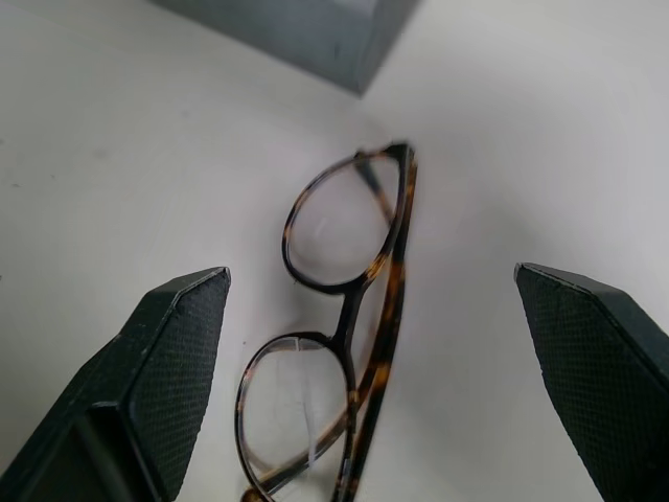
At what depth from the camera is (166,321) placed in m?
0.068

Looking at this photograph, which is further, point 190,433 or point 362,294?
point 362,294

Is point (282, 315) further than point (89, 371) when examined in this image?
Yes

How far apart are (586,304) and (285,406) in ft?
0.319

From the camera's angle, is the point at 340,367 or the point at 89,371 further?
the point at 340,367

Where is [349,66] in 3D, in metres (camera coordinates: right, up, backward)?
(0.007, 0.071, -0.160)

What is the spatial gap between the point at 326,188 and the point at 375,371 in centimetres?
6.8

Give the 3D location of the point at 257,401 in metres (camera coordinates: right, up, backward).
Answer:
(-0.024, -0.051, -0.138)

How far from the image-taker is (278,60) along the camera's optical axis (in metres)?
0.175

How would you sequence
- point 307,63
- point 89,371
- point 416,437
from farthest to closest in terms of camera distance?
point 307,63, point 416,437, point 89,371

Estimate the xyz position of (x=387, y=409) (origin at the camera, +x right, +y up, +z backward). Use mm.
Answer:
(18, -51, -133)

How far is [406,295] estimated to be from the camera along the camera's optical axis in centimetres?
14.3

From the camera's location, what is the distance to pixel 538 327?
9.1 centimetres

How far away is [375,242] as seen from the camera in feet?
0.491

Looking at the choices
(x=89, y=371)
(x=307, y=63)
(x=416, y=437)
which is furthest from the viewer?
(x=307, y=63)

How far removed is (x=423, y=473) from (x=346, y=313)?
0.178 feet

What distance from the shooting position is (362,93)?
0.549ft

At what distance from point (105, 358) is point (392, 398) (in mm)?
95

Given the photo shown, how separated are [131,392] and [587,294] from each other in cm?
7.7

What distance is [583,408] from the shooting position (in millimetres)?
74

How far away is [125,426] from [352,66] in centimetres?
14.5

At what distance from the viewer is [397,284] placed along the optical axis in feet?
0.474

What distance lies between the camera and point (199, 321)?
81mm
